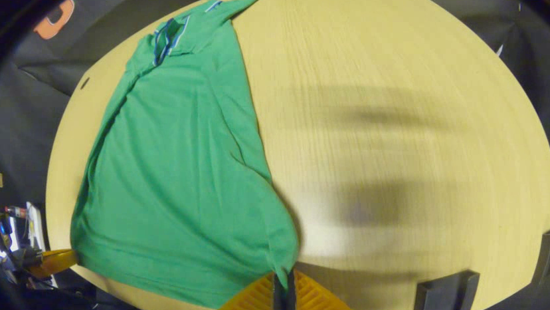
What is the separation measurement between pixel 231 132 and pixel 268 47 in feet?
0.433

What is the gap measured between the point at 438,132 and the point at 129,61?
533 millimetres

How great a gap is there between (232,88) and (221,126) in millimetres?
50

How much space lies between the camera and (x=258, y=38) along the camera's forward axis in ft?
0.794

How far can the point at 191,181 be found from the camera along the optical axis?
187 millimetres

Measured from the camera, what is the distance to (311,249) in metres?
0.143

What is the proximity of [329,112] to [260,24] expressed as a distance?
0.676 ft

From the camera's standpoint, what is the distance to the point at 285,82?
0.200 metres

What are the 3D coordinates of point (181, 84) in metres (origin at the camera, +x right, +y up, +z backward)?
(-0.117, 0.104, -0.239)

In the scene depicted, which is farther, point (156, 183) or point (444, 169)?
point (156, 183)

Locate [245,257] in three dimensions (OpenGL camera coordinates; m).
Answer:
(-0.025, -0.091, -0.151)

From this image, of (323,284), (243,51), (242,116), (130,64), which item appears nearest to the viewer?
(323,284)

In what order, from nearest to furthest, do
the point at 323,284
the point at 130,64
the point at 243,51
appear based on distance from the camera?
the point at 323,284 → the point at 243,51 → the point at 130,64

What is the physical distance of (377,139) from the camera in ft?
0.516

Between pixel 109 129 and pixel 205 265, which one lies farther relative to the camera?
pixel 109 129

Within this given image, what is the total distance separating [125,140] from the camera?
236 millimetres

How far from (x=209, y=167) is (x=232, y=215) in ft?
0.172

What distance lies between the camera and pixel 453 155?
134mm

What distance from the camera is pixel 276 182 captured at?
16.8 centimetres

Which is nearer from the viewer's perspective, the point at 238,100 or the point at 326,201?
the point at 326,201

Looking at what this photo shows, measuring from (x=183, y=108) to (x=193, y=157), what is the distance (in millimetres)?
73

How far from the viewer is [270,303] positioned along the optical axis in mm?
86

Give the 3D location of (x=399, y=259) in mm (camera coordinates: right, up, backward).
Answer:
(93, -85, -122)
